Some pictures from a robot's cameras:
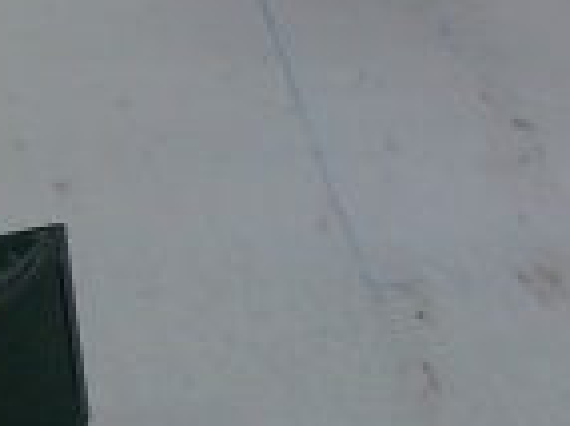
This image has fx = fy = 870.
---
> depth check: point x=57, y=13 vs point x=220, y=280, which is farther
Point x=57, y=13
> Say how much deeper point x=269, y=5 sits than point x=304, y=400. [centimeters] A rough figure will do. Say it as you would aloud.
Nine centimetres
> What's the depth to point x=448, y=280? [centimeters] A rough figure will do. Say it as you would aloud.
Twenty centimetres
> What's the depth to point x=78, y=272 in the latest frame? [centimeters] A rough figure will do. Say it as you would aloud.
Nineteen centimetres
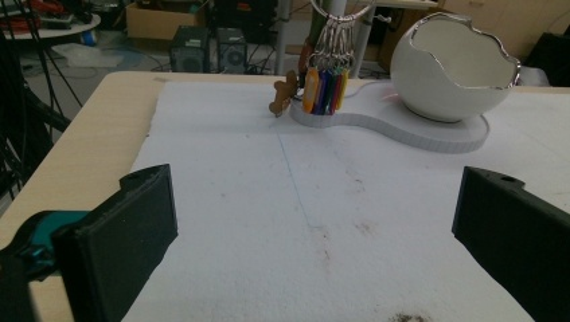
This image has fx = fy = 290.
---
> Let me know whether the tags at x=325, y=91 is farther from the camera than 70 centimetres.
No
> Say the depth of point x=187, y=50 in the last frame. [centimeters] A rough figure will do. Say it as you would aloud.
One hundred thirty-eight centimetres
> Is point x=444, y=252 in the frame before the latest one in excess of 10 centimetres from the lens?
Yes
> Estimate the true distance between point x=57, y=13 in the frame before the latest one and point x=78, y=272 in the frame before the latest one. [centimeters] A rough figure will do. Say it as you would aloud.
Nine centimetres
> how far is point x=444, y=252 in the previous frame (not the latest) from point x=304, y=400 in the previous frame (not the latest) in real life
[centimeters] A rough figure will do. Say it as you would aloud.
Five centimetres
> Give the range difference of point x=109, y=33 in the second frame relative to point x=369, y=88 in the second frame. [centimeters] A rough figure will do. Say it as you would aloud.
Two hundred seven centimetres
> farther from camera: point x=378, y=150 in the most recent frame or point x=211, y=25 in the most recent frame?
Point x=211, y=25 in the most recent frame
